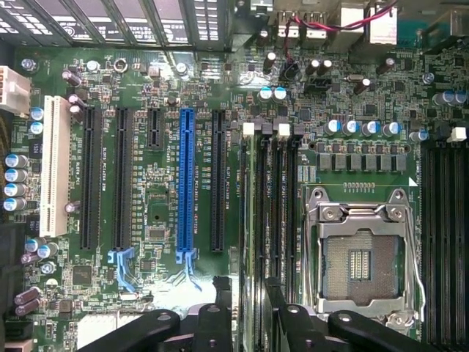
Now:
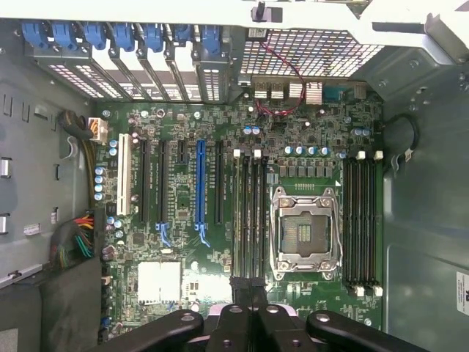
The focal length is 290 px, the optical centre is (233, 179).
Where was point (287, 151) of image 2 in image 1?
[332, 128]
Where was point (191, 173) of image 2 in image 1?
[171, 165]
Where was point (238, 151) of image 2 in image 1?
[251, 126]
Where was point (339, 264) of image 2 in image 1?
[419, 316]
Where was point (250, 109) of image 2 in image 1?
[271, 57]
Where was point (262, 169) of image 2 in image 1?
[291, 158]
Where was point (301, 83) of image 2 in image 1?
[361, 7]
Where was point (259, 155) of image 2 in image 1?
[286, 134]
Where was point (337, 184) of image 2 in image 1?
[411, 183]
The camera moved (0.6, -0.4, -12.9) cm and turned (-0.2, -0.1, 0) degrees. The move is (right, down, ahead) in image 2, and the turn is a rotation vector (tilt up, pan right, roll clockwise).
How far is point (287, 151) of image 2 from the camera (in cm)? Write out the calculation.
Same point in image 1: (332, 128)
Lens distortion: small
Without the rotation = (332, 128) rotated by (0.2, 0.1, 0) degrees = (333, 127)
Shift in x = 333 - 287 = 46 px
Pixels from centre = 333 - 233 = 100 px
Depth = (focal length * move right - pixels from centre * move ahead) / shift = (290 * 0.6 - 100 * (-12.9)) / 46 = (174 - (-1290)) / 46 = 1464 / 46 = 31.8 cm
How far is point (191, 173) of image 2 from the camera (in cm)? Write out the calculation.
Same point in image 1: (171, 165)
Lens distortion: small
Without the rotation = (171, 165) rotated by (0.2, 0.1, 0) degrees = (172, 164)
Shift in x = 172 - 191 = -19 px
Pixels from centre = 172 - 233 = -61 px
Depth = (focal length * move right - pixels from centre * move ahead) / shift = (290 * 0.6 - (-61) * (-12.9)) / (-19) = (174 - 786.9) / (-19) = -612.9 / (-19) = 32.3 cm
